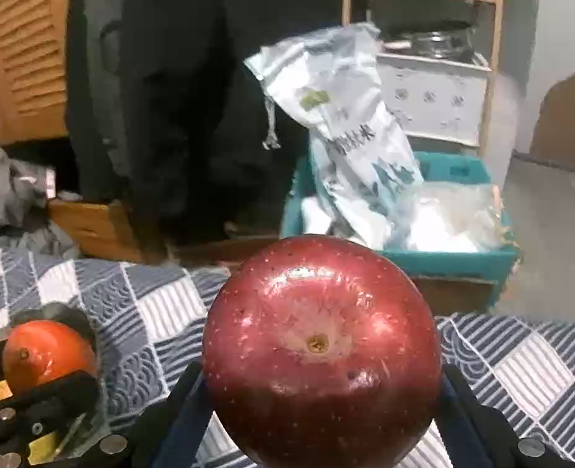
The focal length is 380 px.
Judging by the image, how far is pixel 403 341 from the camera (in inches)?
3.63

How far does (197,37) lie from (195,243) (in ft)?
1.86

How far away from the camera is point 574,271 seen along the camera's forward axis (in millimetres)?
935

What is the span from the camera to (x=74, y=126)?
676mm

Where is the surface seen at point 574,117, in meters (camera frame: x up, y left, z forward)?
(0.527, -1.177, 1.233)

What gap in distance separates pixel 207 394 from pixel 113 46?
0.63 metres

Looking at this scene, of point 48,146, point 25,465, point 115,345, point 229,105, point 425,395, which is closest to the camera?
point 25,465

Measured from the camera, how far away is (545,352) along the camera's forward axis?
12.94 inches

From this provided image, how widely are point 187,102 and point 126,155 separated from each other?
156mm

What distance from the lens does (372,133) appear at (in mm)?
624

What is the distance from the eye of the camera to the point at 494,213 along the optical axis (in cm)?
46.9

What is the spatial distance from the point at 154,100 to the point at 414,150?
50.3 centimetres

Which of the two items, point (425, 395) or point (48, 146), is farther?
point (48, 146)

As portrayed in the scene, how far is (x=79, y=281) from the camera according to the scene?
48.6cm

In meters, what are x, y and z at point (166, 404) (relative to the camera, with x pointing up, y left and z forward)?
(-0.043, 0.033, 0.090)

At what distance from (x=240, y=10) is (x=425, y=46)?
0.41 m

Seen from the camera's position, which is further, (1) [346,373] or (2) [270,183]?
(2) [270,183]

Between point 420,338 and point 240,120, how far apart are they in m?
0.61

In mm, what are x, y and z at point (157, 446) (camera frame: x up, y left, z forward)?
(-47, 31, 74)

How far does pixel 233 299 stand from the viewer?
0.10 m

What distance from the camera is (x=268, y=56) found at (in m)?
0.50

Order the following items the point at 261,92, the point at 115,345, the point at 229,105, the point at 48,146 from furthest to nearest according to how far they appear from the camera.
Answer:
the point at 48,146 → the point at 229,105 → the point at 261,92 → the point at 115,345
